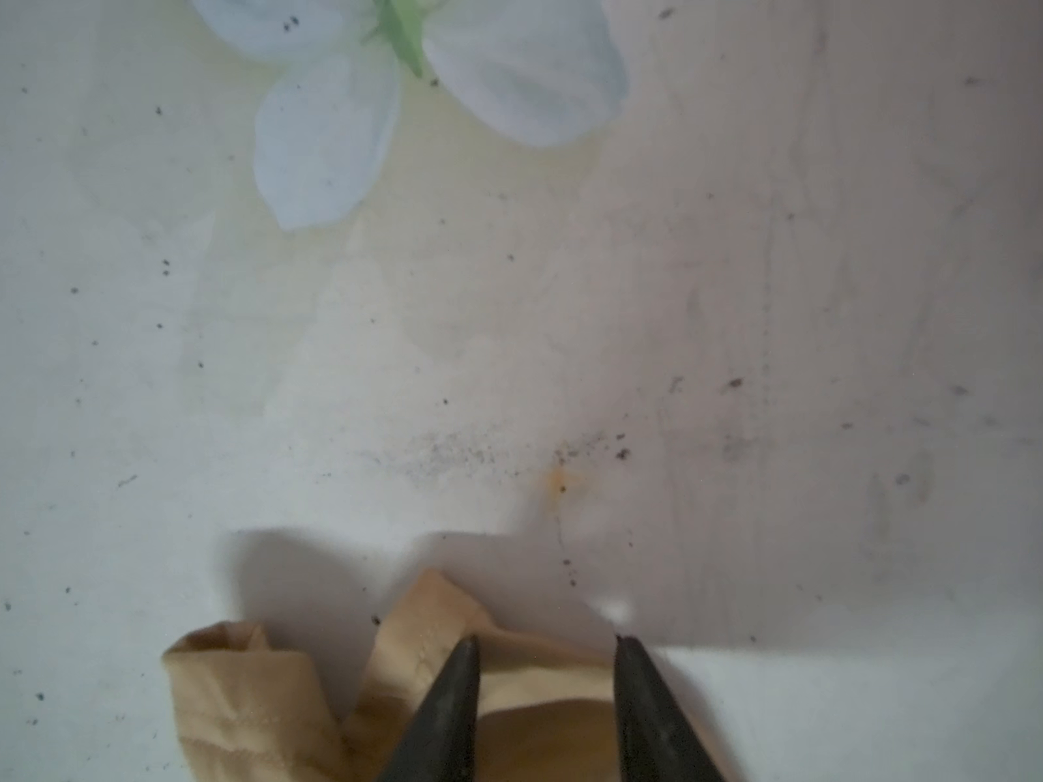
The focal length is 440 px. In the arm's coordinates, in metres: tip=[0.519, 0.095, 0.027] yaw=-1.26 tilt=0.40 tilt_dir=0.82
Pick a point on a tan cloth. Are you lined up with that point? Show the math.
Tan cloth: pixel (256, 726)
Where the gripper would land: (551, 631)
Offset right in the picture ≈ -0.068 m
Offset up in the picture ≈ -0.020 m
Picture right, in the arm's axes = (cos(yaw), sin(yaw)) = (cos(-1.26), sin(-1.26)) = (0.306, -0.952)
Picture up, in the arm's axes = (-sin(yaw), cos(yaw)) = (0.952, 0.306)
Move = offset right × picture right + offset up × picture up = -0.068 × (0.306, -0.952) + (-0.020) × (0.952, 0.306) = (-0.040, 0.059) m
Goal = tip + move = (0.519, 0.095) + (-0.040, 0.059) = (0.479, 0.154) m
Length of the move = √((-0.040)² + 0.059²) = 0.071 m
Lined up (within 0.02 m)? 0.071 ≥ 0.02, so no
